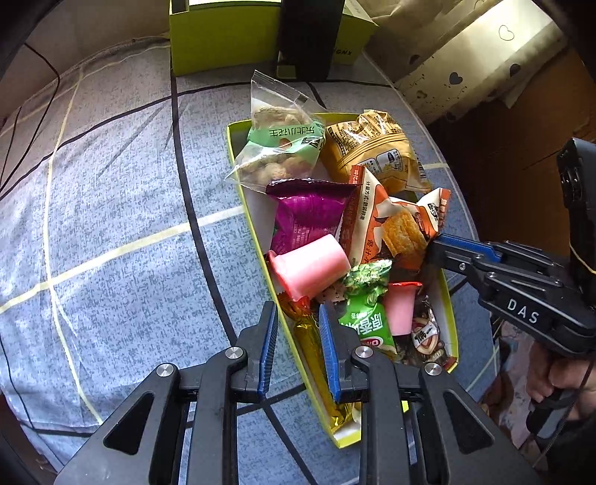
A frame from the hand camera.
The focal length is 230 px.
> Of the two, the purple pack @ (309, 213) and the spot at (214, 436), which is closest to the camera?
the spot at (214, 436)
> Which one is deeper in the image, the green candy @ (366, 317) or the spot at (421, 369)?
the green candy @ (366, 317)
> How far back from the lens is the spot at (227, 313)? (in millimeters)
165 millimeters
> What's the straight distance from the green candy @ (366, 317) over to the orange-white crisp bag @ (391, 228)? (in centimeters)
7 centimeters
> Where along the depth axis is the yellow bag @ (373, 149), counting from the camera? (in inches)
6 inches
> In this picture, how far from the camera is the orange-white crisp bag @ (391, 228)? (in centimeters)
15 centimeters
